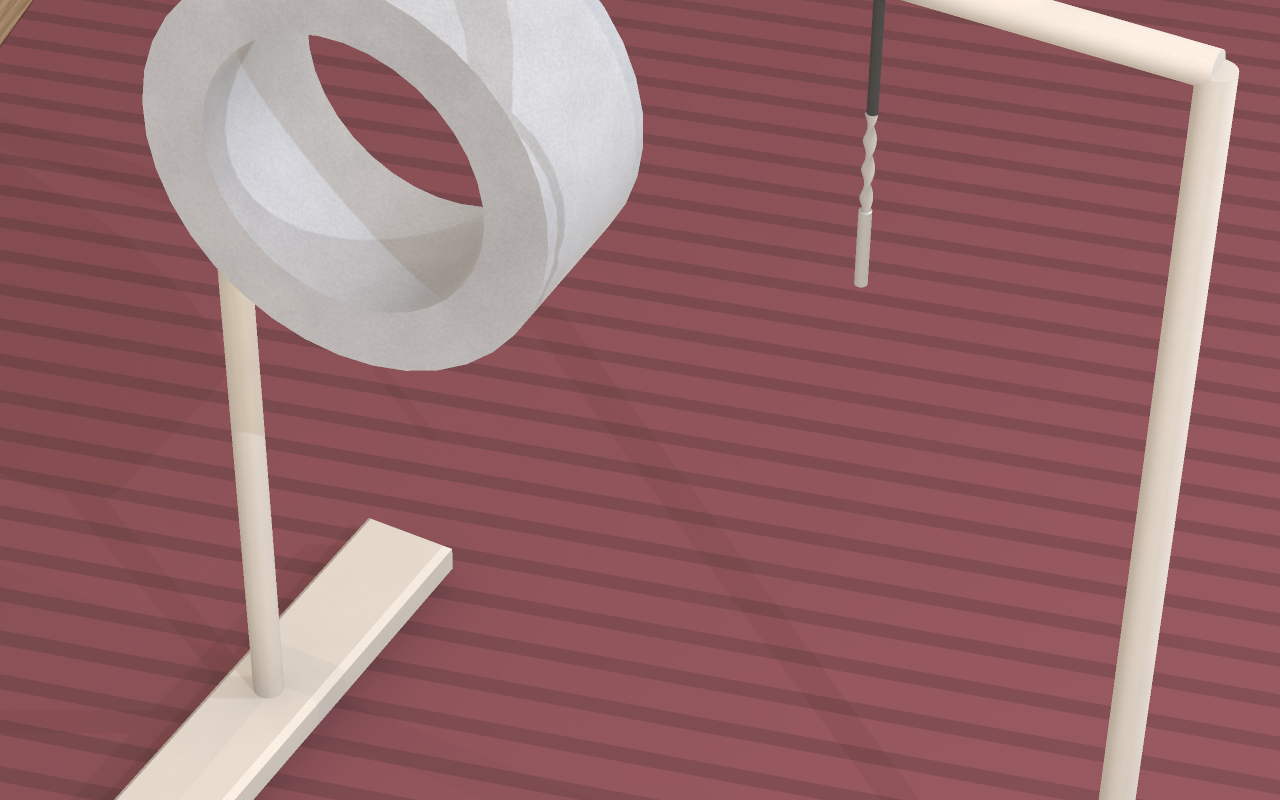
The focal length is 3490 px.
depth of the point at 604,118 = 32 in
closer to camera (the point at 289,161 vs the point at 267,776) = the point at 289,161
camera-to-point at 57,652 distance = 41 in
